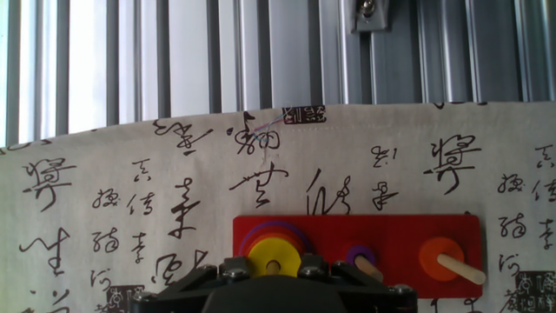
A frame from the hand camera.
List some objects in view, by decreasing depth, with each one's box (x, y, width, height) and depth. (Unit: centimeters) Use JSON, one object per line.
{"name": "red wooden peg board", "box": [233, 215, 249, 83], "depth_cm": 28.7}
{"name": "orange ring", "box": [419, 237, 45, 45], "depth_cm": 28.1}
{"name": "purple ring", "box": [346, 245, 30, 21], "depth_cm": 27.7}
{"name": "orange ring", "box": [247, 232, 57, 24], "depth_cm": 27.0}

